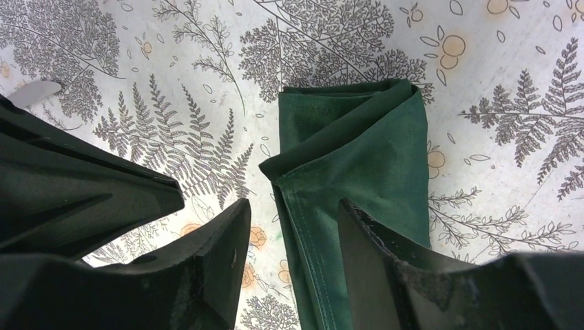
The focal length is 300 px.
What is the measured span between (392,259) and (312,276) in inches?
4.66

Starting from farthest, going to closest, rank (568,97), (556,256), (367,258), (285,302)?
(285,302) > (568,97) > (367,258) > (556,256)

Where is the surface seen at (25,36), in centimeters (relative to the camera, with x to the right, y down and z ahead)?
(-23.8, -11.6, 26.1)

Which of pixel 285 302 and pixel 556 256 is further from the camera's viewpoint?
pixel 285 302

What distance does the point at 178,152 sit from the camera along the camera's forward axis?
0.23 m

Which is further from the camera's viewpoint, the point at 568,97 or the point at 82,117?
the point at 82,117

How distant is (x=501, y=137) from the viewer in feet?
0.50

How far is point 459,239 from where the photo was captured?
0.570 feet

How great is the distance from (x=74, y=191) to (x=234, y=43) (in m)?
0.13

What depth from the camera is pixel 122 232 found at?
5.73 inches

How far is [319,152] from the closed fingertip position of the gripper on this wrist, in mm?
31

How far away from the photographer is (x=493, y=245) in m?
0.17

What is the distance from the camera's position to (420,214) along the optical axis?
170 mm

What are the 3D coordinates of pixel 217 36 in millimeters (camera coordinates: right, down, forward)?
(-51, -87, 196)

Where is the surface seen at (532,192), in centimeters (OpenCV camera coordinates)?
(12.5, 1.2, 15.5)

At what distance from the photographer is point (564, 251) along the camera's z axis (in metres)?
0.16

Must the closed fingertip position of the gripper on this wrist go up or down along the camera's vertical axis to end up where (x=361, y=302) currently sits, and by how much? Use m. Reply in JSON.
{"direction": "down", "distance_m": 0.025}

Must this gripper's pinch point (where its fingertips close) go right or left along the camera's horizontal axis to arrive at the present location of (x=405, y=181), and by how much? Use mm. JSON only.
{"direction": "right", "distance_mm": 61}

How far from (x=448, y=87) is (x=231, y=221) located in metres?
0.13

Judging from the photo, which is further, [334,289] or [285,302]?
[285,302]

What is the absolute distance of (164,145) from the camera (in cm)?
23.5

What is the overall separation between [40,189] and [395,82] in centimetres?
17.0

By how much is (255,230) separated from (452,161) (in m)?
0.14

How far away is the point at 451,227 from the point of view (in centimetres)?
17.4

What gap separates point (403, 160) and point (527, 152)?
0.205 feet

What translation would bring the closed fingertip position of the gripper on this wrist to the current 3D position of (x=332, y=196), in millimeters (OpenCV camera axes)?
(22, -3, 17)

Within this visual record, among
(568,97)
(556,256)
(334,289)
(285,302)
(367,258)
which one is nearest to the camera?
(556,256)
